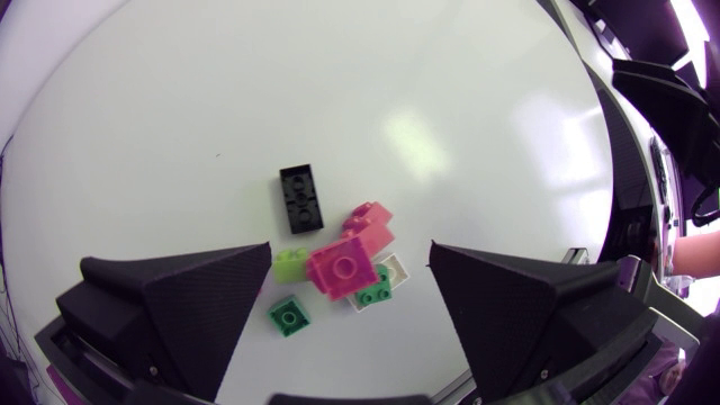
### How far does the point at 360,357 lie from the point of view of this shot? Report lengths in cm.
About 23.7 cm.

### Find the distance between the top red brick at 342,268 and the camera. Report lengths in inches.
Maybe 5.9 in.

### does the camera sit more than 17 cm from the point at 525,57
yes

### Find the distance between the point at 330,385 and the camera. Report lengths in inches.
Somewhere near 8.8 in.

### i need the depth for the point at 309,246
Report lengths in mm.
About 253 mm from the camera.

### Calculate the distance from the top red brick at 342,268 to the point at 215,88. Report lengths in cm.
approx 26.1 cm

